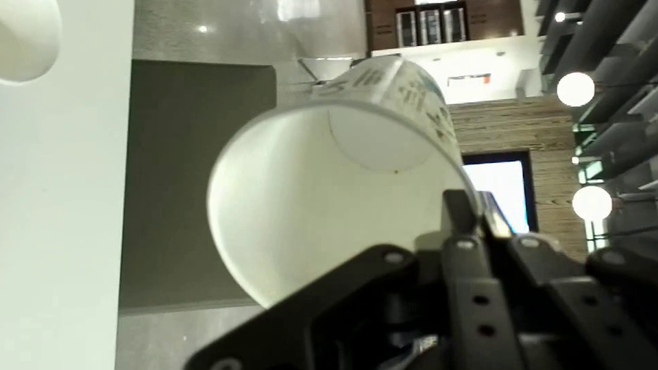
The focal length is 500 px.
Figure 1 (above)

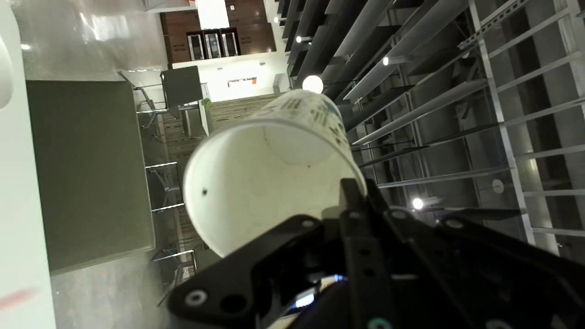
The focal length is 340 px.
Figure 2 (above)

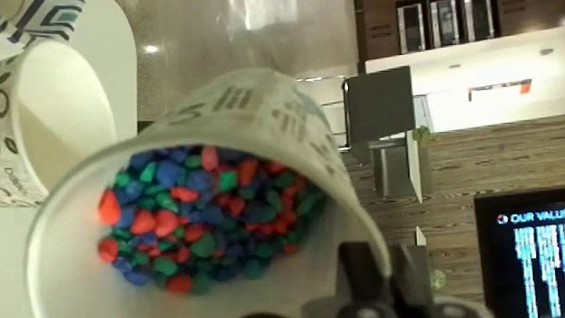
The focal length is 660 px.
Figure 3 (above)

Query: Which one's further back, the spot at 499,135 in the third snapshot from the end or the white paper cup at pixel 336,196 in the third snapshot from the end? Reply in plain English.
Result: Between the white paper cup at pixel 336,196 in the third snapshot from the end and the spot at 499,135 in the third snapshot from the end, the one that lies farther from the camera is the spot at 499,135 in the third snapshot from the end.
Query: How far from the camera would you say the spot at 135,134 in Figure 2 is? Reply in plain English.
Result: The distance between the lens and the spot at 135,134 in Figure 2 is 0.76 meters.
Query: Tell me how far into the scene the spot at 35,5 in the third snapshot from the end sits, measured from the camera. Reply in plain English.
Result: The spot at 35,5 in the third snapshot from the end appears at a camera distance of 0.33 meters.
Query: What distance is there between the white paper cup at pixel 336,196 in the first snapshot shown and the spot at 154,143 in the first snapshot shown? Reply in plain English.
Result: The 3D distance between the white paper cup at pixel 336,196 in the first snapshot shown and the spot at 154,143 in the first snapshot shown comes to 0.64 meters.
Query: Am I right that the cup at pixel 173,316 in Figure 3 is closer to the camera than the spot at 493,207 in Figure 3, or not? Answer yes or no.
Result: Yes.
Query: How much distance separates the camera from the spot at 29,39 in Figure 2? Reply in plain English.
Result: The spot at 29,39 in Figure 2 lies at roughly 2.06 meters from the camera.
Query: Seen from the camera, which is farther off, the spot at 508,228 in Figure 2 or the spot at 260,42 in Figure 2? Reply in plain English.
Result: Seen from the camera, of the spot at 508,228 in Figure 2 and the spot at 260,42 in Figure 2 the further one is the spot at 260,42 in Figure 2.
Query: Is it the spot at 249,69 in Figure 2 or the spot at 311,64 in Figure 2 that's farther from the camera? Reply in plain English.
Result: Of the spot at 249,69 in Figure 2 and the spot at 311,64 in Figure 2, the more distant from the viewpoint is the spot at 249,69 in Figure 2.
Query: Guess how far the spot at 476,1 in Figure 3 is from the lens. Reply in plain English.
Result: The depth of the spot at 476,1 in Figure 3 is 6.61 meters.
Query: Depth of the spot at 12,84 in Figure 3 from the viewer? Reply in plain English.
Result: The estimated depth of the spot at 12,84 in Figure 3 from the camera is 0.30 meters.
